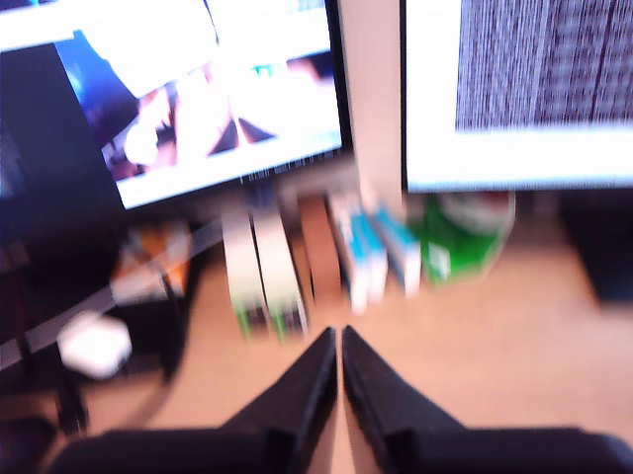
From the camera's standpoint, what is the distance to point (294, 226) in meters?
0.505

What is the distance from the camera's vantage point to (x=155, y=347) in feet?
1.352

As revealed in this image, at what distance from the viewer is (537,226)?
19.42 inches

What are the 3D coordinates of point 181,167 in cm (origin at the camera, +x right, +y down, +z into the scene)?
(-12.9, -6.9, 39.3)

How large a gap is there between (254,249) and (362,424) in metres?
0.361

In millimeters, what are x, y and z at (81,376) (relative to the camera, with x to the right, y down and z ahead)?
(-216, 115, 394)

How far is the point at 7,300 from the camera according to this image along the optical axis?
46.5 cm

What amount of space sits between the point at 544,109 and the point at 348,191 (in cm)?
21.6

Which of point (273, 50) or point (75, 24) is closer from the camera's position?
point (75, 24)

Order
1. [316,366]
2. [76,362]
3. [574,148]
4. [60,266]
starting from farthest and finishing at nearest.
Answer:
[60,266] → [76,362] → [574,148] → [316,366]

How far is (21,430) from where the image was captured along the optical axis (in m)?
0.344

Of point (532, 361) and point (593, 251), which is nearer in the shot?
point (532, 361)

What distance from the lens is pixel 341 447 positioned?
1.074ft

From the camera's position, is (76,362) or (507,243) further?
(507,243)

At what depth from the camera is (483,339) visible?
1.271ft

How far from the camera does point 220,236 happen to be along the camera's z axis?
532 mm

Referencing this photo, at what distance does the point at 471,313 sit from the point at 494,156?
14.3cm

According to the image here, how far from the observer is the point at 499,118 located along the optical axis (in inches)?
13.70

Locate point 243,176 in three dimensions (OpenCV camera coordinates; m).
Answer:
(-0.080, -0.066, 0.423)

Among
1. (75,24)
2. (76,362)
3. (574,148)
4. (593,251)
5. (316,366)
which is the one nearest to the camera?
(316,366)

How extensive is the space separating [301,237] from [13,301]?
30.3cm

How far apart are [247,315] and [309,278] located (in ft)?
0.268

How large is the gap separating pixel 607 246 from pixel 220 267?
403 mm
